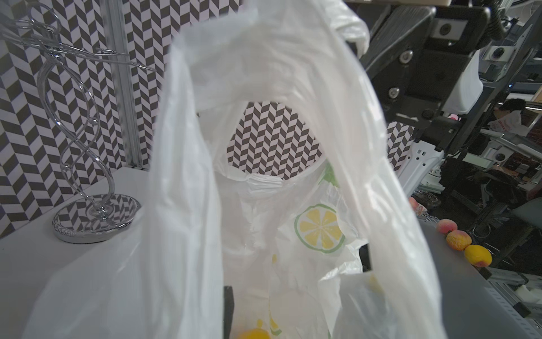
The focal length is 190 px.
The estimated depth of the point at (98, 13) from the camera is 46cm.
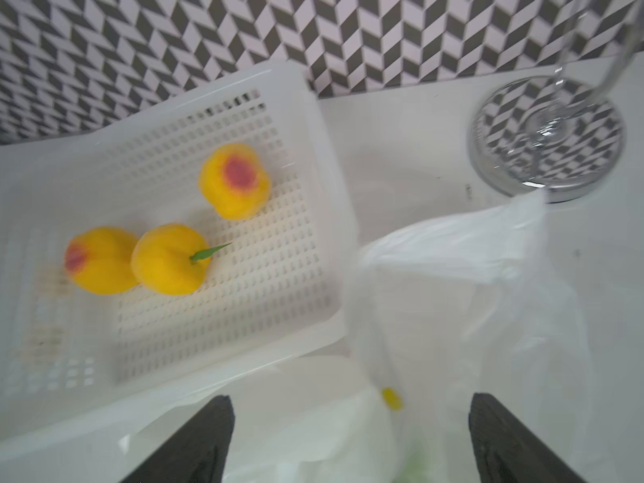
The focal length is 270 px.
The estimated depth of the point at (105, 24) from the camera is 35cm.
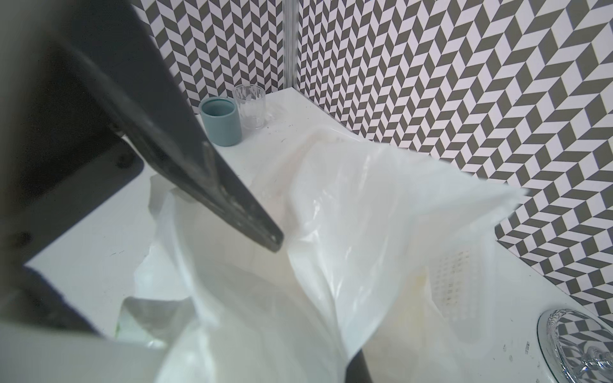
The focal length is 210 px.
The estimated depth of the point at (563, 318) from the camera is 39cm.
